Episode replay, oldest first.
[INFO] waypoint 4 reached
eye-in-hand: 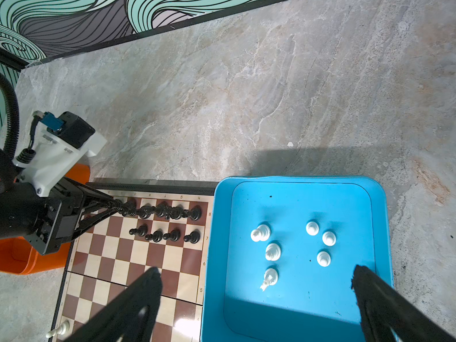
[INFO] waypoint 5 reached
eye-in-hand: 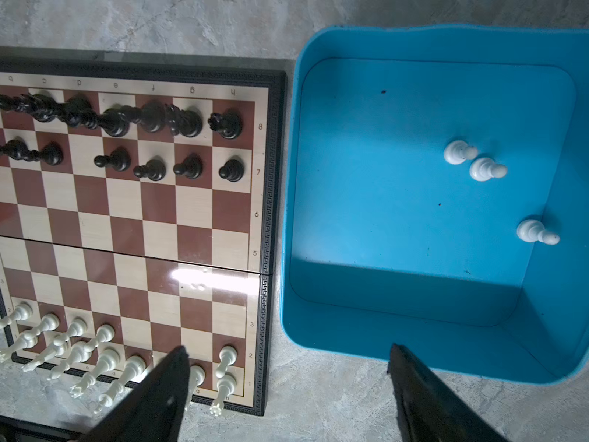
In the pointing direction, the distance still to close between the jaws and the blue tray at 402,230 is 4.3 inches.
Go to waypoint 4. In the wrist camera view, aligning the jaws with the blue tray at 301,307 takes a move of 2.2 inches to the right and 6.3 inches down.
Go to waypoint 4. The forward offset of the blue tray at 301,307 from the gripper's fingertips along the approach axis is 3.0 inches.
